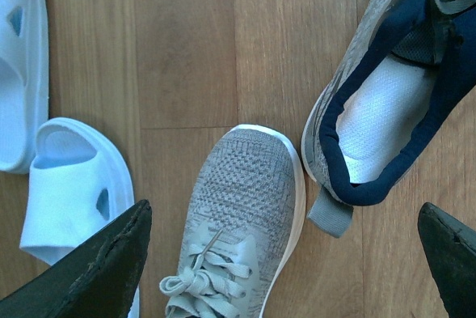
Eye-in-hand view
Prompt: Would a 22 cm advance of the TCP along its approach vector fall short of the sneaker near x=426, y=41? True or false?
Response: false

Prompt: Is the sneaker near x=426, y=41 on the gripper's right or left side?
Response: Should be right.

